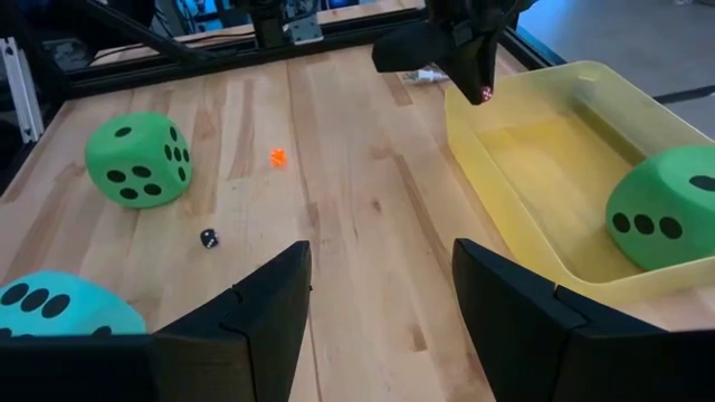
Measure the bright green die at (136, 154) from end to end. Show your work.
True size ≈ 10.2 cm
Edge pixels: (128, 114), (147, 207)
Size in the image = √((147 − 128)² + (207 − 114)²) = 95 px
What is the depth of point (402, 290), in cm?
31.3
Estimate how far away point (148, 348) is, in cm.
3.5
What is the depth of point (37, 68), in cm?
55.7
